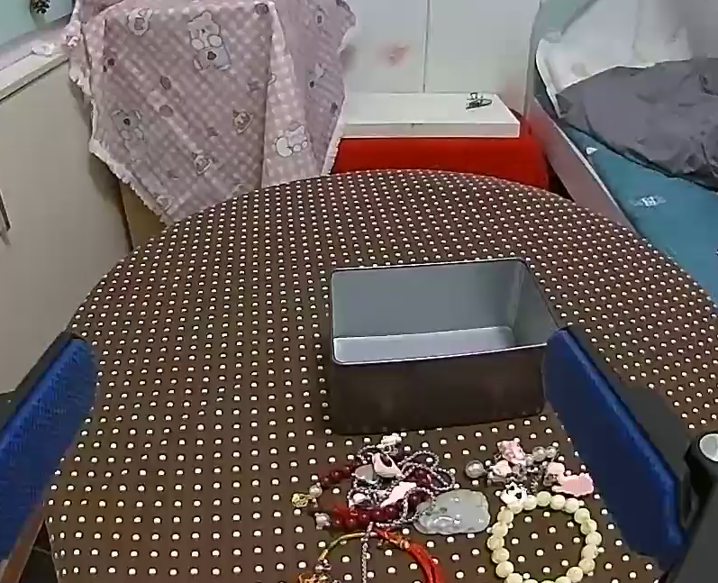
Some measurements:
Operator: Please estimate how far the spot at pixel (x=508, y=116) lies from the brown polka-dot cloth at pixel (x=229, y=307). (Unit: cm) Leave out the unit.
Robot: 142.5
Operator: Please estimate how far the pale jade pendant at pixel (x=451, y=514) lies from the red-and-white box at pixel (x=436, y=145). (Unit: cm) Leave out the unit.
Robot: 141.4
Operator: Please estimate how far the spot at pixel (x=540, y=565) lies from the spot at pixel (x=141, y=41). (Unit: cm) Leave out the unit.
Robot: 117.3
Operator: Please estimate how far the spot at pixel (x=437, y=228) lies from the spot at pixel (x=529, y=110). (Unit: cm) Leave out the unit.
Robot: 148.1
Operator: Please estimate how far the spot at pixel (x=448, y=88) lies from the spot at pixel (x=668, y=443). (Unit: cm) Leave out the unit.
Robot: 190.2
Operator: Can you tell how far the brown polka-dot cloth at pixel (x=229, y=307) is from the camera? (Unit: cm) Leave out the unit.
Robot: 45.4
